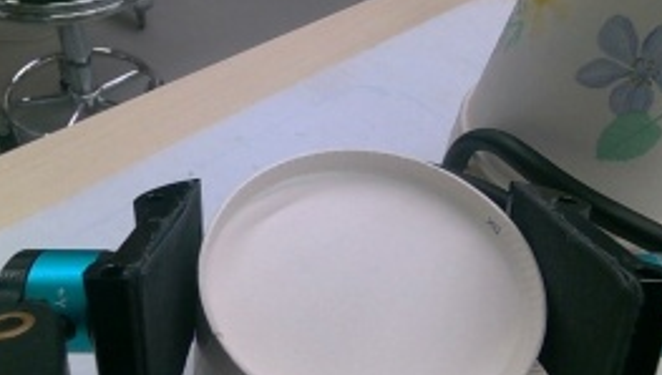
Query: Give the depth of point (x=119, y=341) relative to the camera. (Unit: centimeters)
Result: 7.2
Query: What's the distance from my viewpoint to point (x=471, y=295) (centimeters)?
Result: 9.0
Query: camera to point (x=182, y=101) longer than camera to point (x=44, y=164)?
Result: Yes
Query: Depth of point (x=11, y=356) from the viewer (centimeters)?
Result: 5.9
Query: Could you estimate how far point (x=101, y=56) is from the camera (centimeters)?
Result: 138.5
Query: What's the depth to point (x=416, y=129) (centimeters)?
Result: 34.6
